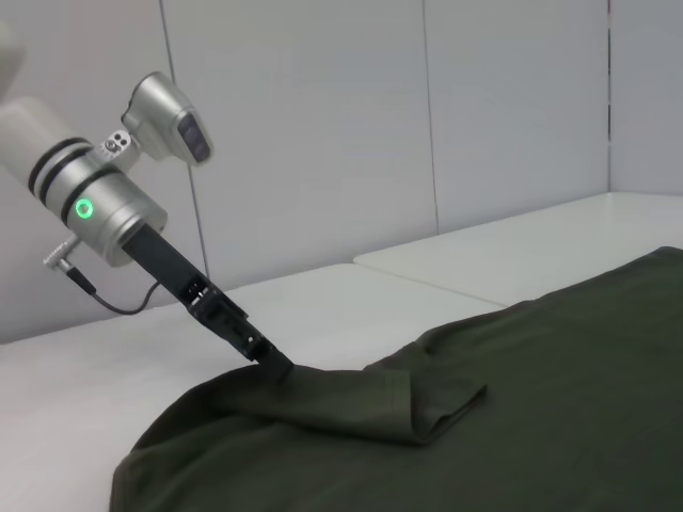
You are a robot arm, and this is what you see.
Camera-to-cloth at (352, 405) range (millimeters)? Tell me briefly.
I'd estimate 450 mm.
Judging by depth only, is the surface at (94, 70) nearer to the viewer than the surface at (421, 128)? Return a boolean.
true
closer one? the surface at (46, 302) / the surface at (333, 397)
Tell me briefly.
The surface at (333, 397), I think.
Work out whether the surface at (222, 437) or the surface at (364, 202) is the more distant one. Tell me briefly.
The surface at (364, 202) is further.
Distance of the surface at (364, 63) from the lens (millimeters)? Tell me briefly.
That's 929 mm.
